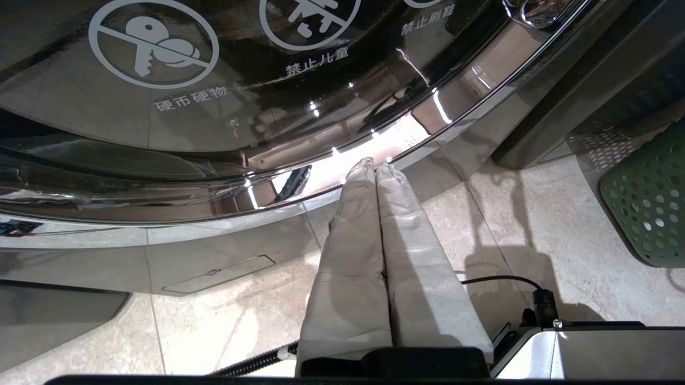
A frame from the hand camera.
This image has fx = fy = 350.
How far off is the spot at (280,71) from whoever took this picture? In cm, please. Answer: 21 cm from the camera.
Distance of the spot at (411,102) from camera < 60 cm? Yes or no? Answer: yes
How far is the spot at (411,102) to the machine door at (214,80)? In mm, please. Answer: They're about 177 mm apart.
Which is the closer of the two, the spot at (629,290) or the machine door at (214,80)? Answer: The machine door at (214,80) is closer to the camera.
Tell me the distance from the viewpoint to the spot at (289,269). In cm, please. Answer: About 68 cm from the camera.
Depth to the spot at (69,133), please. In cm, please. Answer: The camera is 19 cm from the spot at (69,133).
